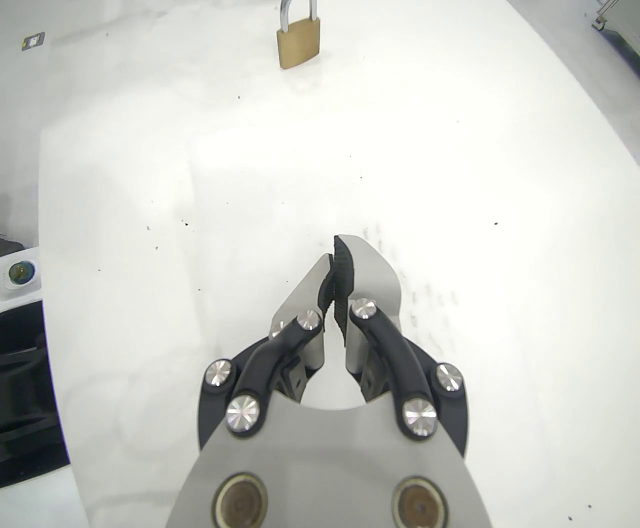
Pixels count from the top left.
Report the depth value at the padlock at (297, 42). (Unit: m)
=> about 0.218 m
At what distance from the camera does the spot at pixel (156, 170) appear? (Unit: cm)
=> about 19.3 cm
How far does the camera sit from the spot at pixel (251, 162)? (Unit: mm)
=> about 200 mm
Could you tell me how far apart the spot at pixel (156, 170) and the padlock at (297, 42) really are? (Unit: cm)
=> about 17.5 cm
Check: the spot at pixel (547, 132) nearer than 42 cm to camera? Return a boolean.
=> true
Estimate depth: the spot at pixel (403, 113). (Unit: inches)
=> about 8.9 in
